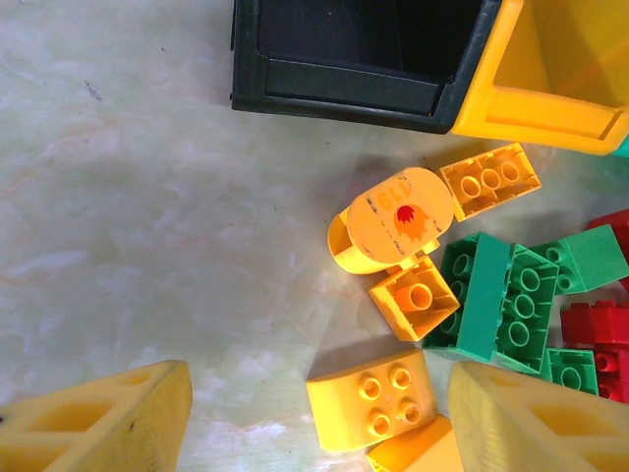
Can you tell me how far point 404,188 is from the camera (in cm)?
19.5

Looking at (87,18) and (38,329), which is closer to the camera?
(38,329)

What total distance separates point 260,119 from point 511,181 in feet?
0.498

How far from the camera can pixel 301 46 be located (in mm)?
233

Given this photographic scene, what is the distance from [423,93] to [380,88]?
0.078 feet

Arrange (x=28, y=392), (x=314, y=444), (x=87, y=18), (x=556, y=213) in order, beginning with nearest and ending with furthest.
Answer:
(x=28, y=392) → (x=314, y=444) → (x=87, y=18) → (x=556, y=213)

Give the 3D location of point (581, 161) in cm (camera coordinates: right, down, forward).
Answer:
(19.6, -5.4, 28.1)

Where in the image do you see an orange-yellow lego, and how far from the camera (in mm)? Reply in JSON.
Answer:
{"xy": [372, 399], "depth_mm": 175}

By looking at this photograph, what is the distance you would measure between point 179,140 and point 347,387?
0.149 meters

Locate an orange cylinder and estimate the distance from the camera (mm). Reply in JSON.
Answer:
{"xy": [393, 218], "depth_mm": 189}

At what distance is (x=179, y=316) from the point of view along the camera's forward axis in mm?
181

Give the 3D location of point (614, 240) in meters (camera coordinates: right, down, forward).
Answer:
(0.178, 0.003, 0.226)

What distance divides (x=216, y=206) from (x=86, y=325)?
8.0 centimetres

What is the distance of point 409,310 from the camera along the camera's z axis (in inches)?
7.74

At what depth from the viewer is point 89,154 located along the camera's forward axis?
18.8 centimetres

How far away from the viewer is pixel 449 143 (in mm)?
251

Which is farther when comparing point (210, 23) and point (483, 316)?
point (210, 23)

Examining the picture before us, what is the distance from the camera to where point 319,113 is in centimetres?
19.8

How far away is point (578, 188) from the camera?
0.274 metres

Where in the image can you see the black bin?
[354,59]
